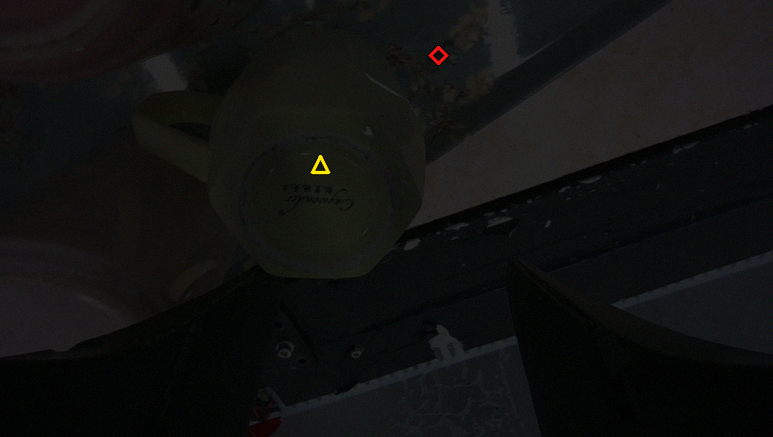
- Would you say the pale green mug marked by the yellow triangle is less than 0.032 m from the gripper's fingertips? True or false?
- false
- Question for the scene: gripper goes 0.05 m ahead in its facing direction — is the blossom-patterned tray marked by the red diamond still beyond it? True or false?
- true
